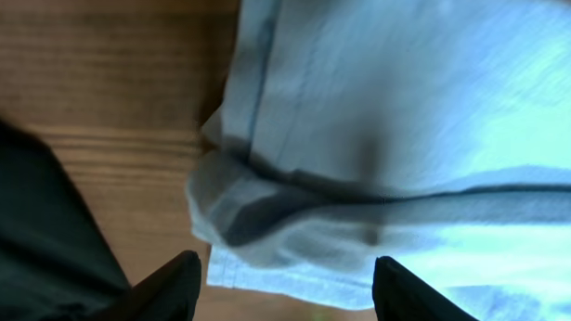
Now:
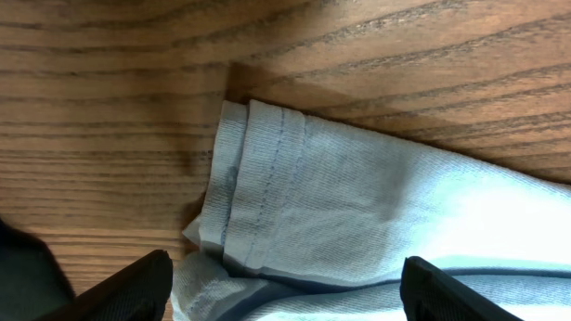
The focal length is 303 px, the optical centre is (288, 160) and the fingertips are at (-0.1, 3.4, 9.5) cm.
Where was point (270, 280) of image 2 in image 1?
[303, 187]
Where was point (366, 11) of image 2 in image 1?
out of view
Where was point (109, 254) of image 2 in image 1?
[119, 161]
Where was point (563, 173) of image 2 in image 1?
out of view
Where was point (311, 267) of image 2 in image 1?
[355, 172]
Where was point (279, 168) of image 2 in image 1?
[331, 17]
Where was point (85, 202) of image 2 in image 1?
[87, 92]
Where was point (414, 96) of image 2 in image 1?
out of view
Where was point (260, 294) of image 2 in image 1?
[291, 201]
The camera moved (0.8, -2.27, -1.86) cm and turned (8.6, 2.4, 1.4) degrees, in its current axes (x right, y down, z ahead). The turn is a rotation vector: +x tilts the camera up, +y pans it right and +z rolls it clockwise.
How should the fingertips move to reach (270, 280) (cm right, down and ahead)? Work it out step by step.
Same point in image 1: (303, 187)
Lens distortion: small
Corrected for the turn = (303, 187) rotated by (-8.6, -2.4, -1.4) degrees = (292, 234)
Shift in y = 234 − 280 = -46 px
Pixels from centre = 234 − 160 = 74 px
Depth = (focal length × move down − pixels from centre × move ahead) ÷ shift = (303 × (-2.27) − 74 × (-1.86)) ÷ (-46) = (-687.81 − (-137.64)) ÷ (-46) = -550.17 ÷ (-46) = 12.0 cm
Right of the camera = (x − centre x) × depth ÷ focal length = (270 − 288) × 12.0 ÷ 303 = -0.7 cm
Down from the camera = (y − centre y) × depth ÷ focal length = (280 − 160) × 12.0 ÷ 303 = 4.8 cm
Offset = (right, down, depth) − fingertips = (-0.7, 4.8, 12.0) − (-0.1, 3.4, 9.5) = (-0.6, 1.4, 2.5) cm
Would closing now pinch that exact spot? no
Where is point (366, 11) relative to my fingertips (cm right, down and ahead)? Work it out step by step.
Same point in image 1: out of view, so can't triangulate
Estimated depth ≈ 7.6 cm
Right of the camera = (x − centre x) × depth ÷ focal length = (366 − 288) × 7.6 ÷ 303 = 2.0 cm
Down from the camera = (y − centre y) × depth ÷ focal length = (11 − 160) × 7.6 ÷ 303 = -3.7 cm
Offset = (right, down, depth) − fingertips = (2.0, -3.7, 7.6) − (-0.1, 3.4, 9.5) = (2.1, -7.1, -1.9) cm
Would closing now pinch that exact spot? no
